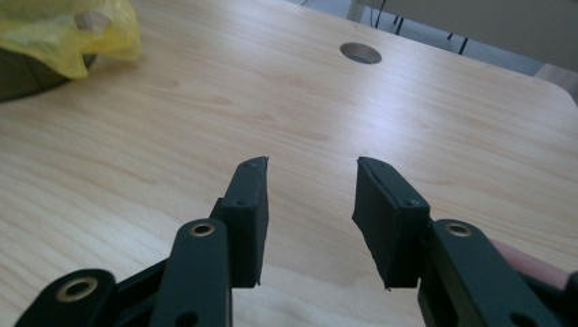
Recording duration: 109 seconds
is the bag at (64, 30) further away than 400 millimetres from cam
no
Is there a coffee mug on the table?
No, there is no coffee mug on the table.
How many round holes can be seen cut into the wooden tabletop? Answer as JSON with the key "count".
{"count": 1}
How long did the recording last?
109 seconds
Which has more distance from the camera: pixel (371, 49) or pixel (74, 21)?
pixel (371, 49)
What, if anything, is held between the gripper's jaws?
The gripper is holding nothing; its jaws are open and empty.
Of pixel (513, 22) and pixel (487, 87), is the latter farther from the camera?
no
